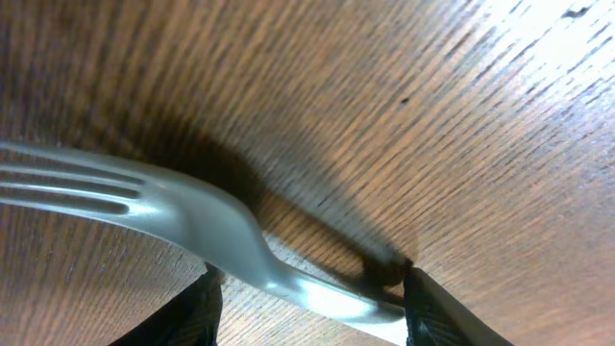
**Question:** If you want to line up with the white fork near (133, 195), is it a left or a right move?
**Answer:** left

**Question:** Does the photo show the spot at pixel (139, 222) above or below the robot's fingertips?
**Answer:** above

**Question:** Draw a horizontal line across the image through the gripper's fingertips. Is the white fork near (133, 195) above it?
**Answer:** yes

